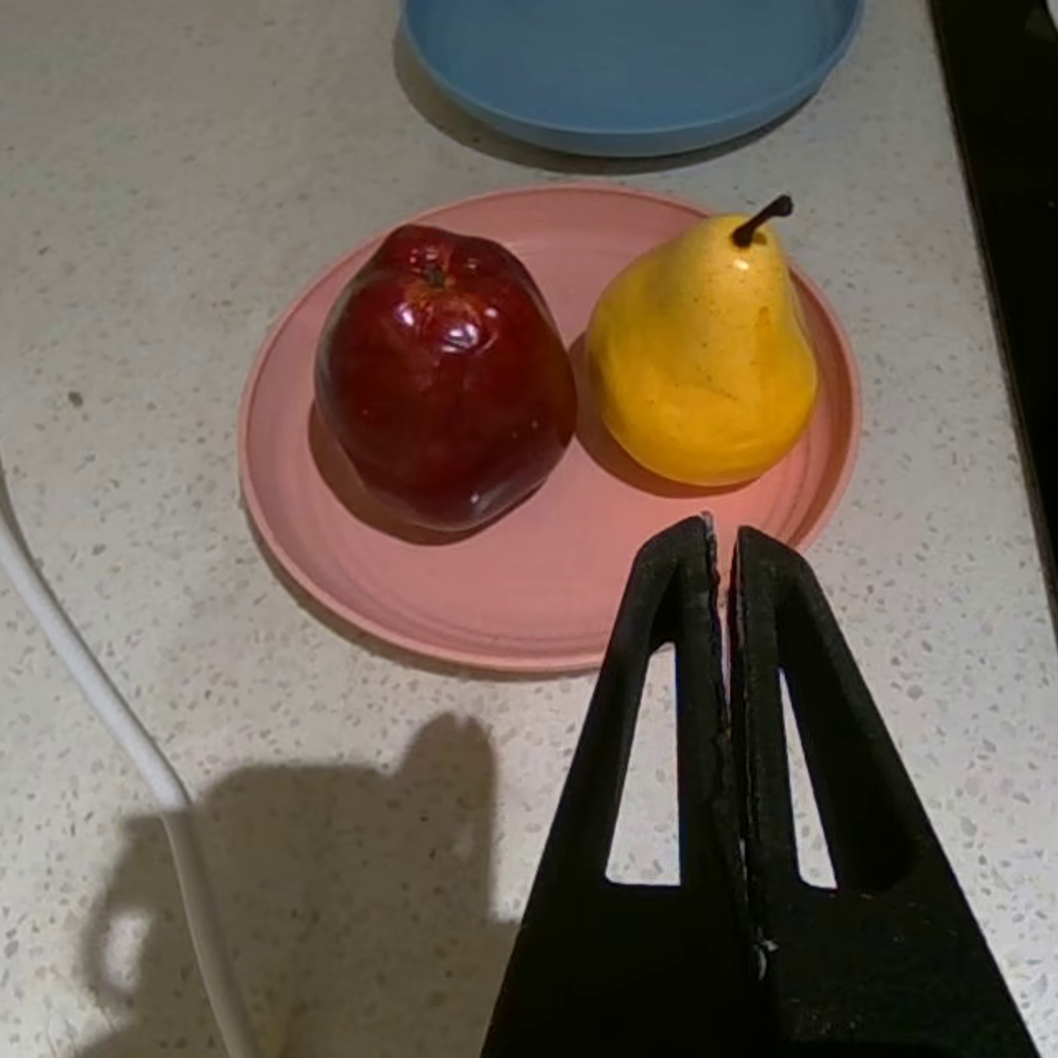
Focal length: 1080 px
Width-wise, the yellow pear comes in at 7 centimeters.
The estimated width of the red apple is 7 centimeters.
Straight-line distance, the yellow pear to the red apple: 8 centimeters.
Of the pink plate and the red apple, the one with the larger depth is the pink plate.
